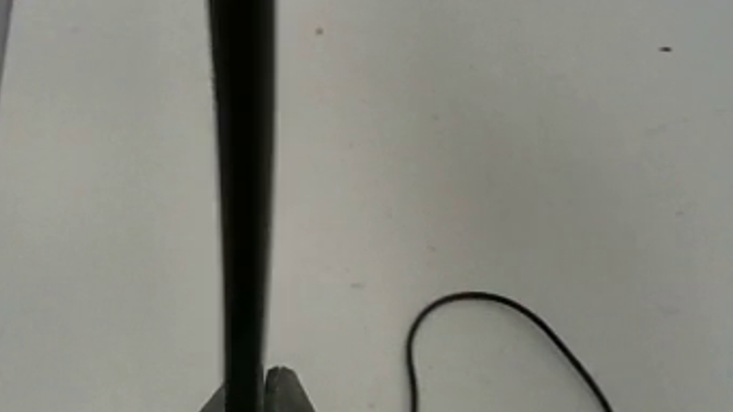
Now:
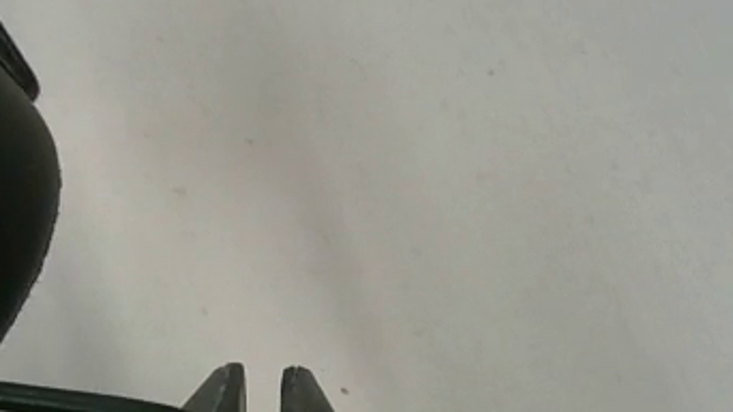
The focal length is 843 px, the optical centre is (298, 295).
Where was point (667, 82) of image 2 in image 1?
out of view
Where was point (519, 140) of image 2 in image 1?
[709, 281]
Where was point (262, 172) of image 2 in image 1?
[441, 279]
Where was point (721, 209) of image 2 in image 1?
out of view
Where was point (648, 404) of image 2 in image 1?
out of view
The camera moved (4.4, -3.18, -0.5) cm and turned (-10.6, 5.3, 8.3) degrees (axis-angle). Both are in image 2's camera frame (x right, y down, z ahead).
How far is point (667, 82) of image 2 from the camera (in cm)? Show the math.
In image 1: out of view, so can't triangulate
Depth ~ 42.7 cm
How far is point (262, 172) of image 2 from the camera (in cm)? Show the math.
In image 1: (441, 279)
Lens distortion: small
Without the rotation = (441, 279) rotated by (10.6, -5.3, -8.3) degrees = (349, 107)
Shift in x = 349 - 262 = 87 px
Pixels from centre = 349 - 298 = 51 px
Depth = (focal length * move right - pixels from centre * move ahead) / shift = (843 * 4.4 - 51 * (-0.5)) / 87 = (3709.2 - (-25.5)) / 87 = 3734.7 / 87 = 42.9 cm
